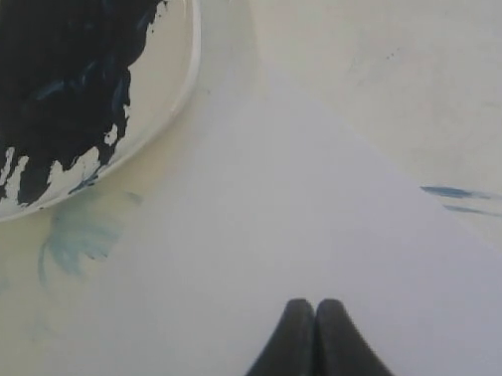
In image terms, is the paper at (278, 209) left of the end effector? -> Yes.
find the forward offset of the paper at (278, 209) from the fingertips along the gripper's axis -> Around 0.120 m to go.
